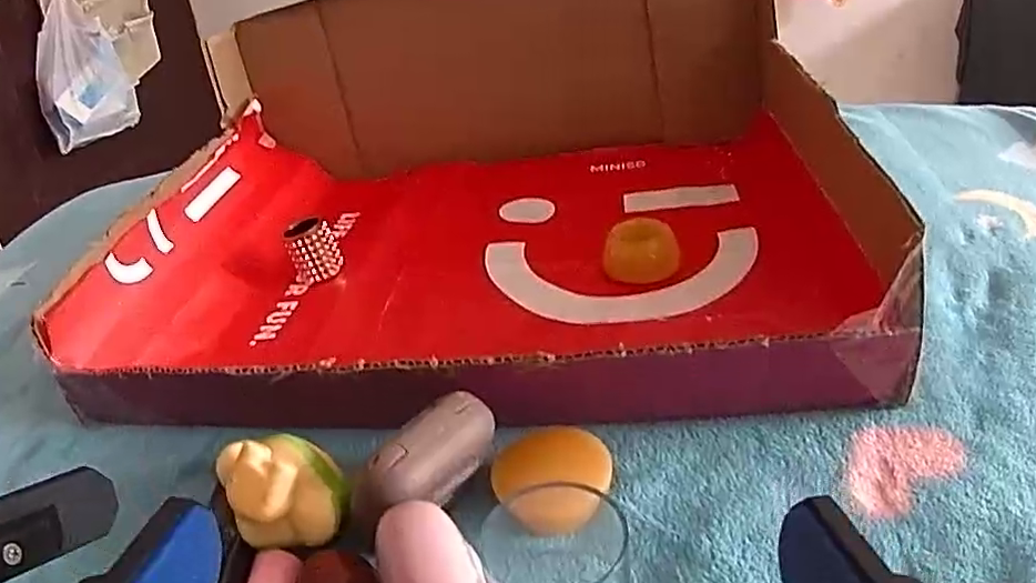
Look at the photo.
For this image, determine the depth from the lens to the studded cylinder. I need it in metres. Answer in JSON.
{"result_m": 0.351}

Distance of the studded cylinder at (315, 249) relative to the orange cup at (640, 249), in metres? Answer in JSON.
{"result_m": 0.168}

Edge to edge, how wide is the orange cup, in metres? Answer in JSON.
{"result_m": 0.036}

